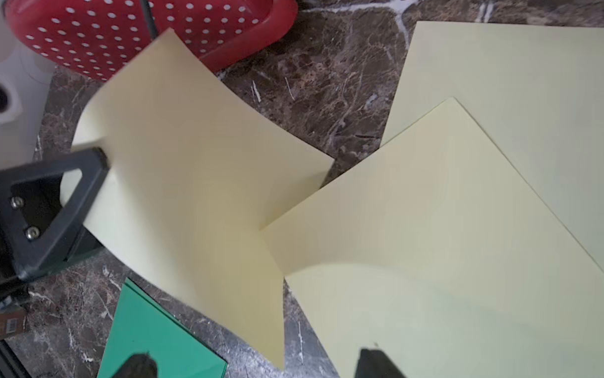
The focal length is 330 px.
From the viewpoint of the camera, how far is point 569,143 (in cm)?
26.5

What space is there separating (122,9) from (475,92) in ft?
1.023

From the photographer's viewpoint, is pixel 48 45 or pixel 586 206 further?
pixel 48 45

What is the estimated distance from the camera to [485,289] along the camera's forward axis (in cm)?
27.7

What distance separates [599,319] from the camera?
0.252 m

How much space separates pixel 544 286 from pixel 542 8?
19.1cm

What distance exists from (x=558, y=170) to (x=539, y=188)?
0.052ft

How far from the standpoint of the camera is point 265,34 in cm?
34.1

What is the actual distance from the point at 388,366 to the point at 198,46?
0.344 metres

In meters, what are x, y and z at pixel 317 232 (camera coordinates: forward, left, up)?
(0.333, -0.012, -0.039)

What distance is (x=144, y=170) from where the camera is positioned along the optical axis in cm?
18.7

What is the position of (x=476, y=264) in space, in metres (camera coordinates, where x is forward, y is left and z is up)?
(0.280, -0.131, -0.053)

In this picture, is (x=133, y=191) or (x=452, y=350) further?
(x=452, y=350)

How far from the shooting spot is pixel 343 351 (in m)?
0.313

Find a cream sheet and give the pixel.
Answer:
(194, 190)

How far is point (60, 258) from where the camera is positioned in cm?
17.3

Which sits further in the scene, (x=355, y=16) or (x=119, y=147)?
(x=355, y=16)

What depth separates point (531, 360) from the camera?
0.263 m
